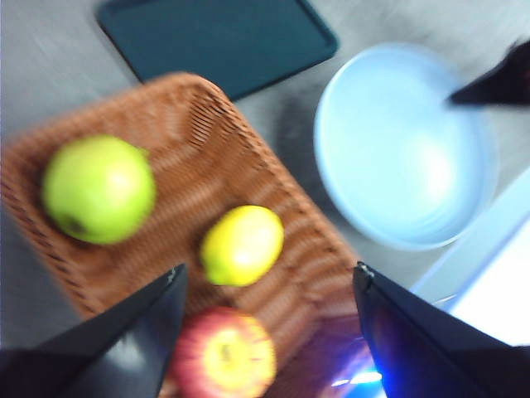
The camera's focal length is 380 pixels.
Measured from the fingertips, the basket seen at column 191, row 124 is 0.268 metres away.
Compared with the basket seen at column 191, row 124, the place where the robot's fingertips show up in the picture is lower.
